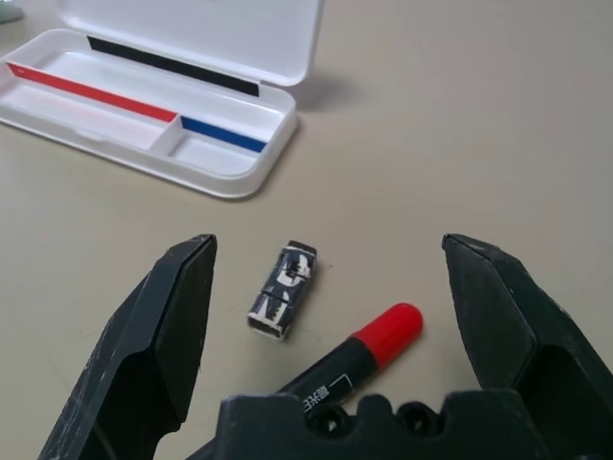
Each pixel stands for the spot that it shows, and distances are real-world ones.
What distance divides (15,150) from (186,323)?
0.684ft

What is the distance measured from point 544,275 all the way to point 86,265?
8.97 inches

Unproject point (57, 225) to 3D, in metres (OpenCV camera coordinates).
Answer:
(-0.128, -0.002, 0.199)

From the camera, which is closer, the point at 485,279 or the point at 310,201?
the point at 485,279

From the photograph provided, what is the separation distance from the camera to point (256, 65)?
259 millimetres

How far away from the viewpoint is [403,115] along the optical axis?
10.76 inches

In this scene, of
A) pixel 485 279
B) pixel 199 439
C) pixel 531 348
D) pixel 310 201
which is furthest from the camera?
pixel 310 201

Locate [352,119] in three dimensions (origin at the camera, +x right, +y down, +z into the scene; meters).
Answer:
(0.031, -0.074, 0.267)

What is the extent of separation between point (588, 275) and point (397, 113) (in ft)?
0.49

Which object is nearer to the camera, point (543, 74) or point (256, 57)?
point (256, 57)

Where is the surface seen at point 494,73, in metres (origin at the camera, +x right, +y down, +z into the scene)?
(0.149, -0.124, 0.314)

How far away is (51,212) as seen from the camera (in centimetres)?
20.4

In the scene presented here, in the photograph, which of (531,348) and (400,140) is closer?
(531,348)

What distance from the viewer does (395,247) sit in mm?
207

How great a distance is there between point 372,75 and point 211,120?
129 millimetres

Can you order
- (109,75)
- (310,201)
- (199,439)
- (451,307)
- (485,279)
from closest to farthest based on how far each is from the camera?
(485,279), (199,439), (451,307), (310,201), (109,75)

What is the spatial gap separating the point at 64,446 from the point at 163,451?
0.10 metres

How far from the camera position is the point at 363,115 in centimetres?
27.1

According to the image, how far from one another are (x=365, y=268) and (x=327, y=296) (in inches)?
0.99

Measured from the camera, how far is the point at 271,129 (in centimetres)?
25.3

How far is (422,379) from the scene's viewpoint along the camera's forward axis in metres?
0.17

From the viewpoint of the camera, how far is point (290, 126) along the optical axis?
253 millimetres

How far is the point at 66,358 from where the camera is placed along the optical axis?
0.530ft
